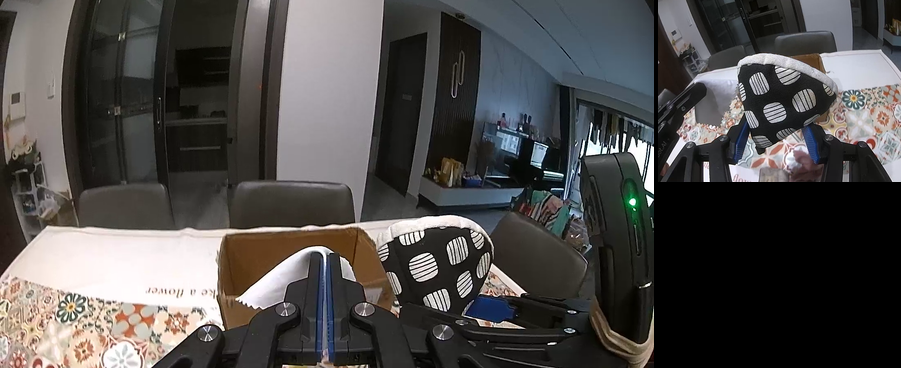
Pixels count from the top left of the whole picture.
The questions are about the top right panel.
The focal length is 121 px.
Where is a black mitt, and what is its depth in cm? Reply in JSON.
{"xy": [783, 100], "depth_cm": 8.7}
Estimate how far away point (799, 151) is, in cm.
28.4
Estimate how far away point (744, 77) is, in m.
0.09
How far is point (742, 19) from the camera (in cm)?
143.7
